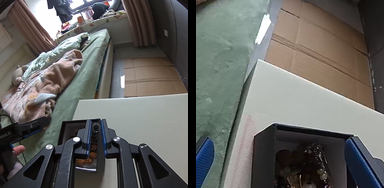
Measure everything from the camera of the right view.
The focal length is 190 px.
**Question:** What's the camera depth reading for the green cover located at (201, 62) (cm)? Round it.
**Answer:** about 22 cm

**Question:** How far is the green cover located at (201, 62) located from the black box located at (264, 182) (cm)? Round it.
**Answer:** about 16 cm

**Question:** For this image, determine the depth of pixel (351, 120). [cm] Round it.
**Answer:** about 31 cm

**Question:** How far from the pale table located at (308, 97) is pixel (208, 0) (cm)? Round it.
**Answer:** about 22 cm

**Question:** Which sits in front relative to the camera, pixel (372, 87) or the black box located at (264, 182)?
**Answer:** the black box located at (264, 182)

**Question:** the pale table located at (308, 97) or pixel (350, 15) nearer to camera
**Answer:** the pale table located at (308, 97)

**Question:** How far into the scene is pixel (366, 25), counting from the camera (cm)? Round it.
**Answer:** about 136 cm

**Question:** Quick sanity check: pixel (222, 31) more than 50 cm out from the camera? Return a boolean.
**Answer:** false

